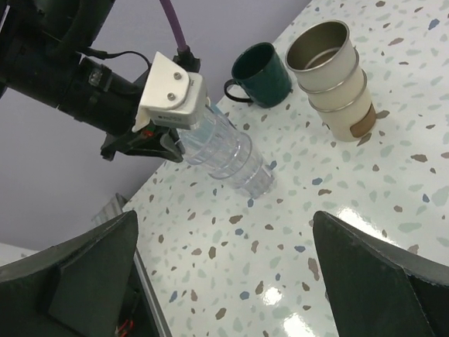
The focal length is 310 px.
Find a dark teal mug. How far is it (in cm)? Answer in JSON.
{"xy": [253, 77], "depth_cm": 51.9}
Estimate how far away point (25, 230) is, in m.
0.685
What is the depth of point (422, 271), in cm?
7.5
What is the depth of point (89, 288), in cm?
9.7
